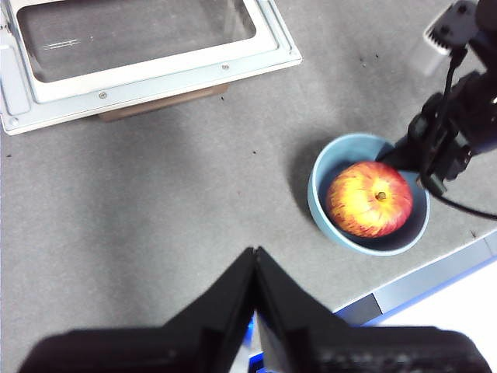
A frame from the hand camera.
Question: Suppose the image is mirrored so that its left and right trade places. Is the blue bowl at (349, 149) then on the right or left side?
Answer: left

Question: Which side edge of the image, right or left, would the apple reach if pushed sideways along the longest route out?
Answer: left

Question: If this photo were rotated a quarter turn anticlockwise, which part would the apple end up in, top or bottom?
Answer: top

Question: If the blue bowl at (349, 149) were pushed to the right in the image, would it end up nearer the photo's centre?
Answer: no

